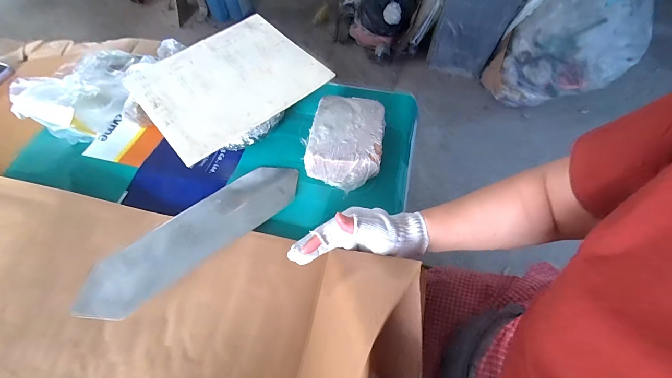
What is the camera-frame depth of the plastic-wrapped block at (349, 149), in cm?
50.3
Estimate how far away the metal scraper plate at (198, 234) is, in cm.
44.2
